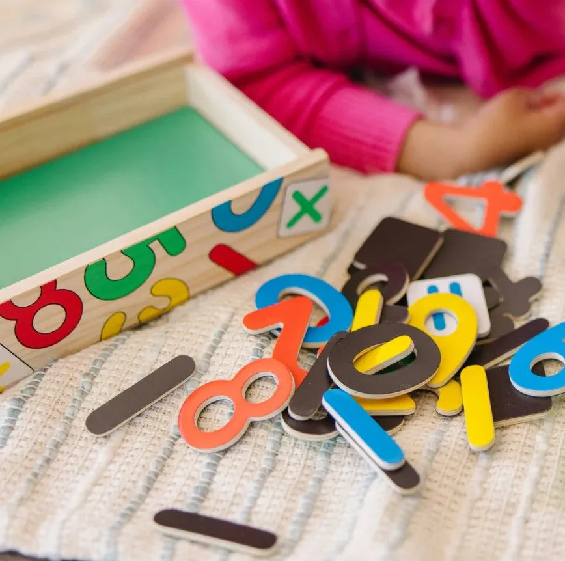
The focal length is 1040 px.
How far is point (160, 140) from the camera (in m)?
0.57
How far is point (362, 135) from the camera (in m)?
0.59
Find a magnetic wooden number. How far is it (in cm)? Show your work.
Position in the image: (238, 401)
Edge pixels: (182, 437), (289, 371)
Apparent span = sqrt((289 - 182)**2 + (437 - 371)**2) = 126 px
Actual span ~ 5.4 cm
Distance from the camera = focal length * actual span / apparent span = 1040 * 5.4 / 126 = 44.6 cm
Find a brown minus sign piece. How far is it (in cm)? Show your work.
Position in the image: (215, 532)
Edge pixels: (153, 517), (276, 545)
Apparent span = sqrt((276 - 153)**2 + (545 - 517)**2) = 126 px
Actual span ~ 5.1 cm
Distance from the camera = focal length * actual span / apparent span = 1040 * 5.1 / 126 = 42.1 cm
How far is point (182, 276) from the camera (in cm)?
49.9
